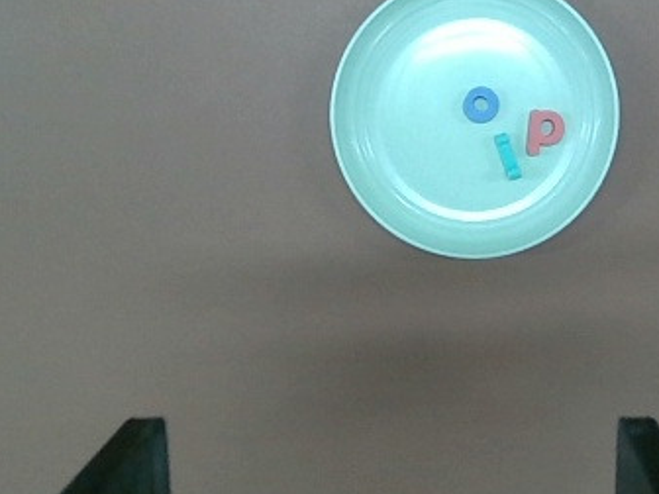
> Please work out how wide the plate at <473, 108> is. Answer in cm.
19.6 cm
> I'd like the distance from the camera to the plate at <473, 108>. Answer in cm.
53.8 cm
